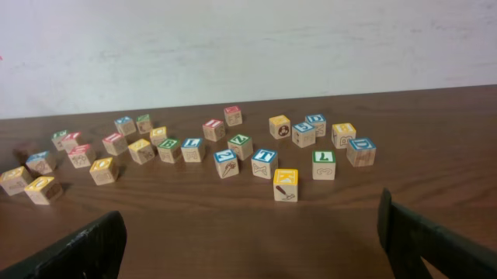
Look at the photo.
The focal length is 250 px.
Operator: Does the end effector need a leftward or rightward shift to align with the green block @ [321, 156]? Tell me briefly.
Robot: Right, that's it.
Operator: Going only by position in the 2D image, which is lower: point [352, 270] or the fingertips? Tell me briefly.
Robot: Point [352, 270] is lower in the 2D image.
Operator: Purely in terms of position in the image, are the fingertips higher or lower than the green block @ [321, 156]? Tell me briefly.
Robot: The fingertips are lower in the image.
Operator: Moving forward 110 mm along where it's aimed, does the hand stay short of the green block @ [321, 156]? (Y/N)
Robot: Y
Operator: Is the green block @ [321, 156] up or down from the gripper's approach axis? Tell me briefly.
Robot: It's down.
